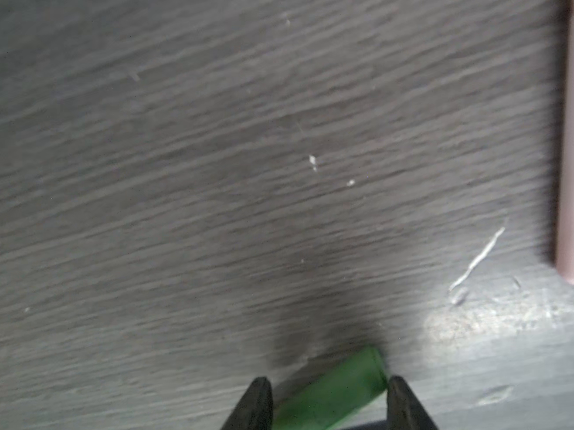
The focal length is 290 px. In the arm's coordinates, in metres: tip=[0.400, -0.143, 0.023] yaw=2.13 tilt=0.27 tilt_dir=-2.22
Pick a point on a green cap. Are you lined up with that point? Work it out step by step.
Green cap: at (327, 404)
Spot straight below the gripper: (323, 394)
Offset right in the image ~ 0.001 m
Offset up in the image ~ -0.003 m
Image right, in the arm's axes = (cos(yaw), sin(yaw)) = (cos(2.13), sin(2.13)) = (-0.531, 0.848)
Image up, in the arm's axes = (-sin(yaw), cos(yaw)) = (-0.848, -0.531)
Move = offset right * image right + offset up * image up = 0.001 * (-0.531, 0.848) + (-0.003) * (-0.848, -0.531) = (0.002, 0.002) m
Goal = tip + move = (0.400, -0.143) + (0.002, 0.002) = (0.402, -0.141) m
Distance to move = sqrt(0.002**2 + 0.002**2) = 0.003 m
Lined up (within 0.02 m)? 0.003 < 0.02, so yes
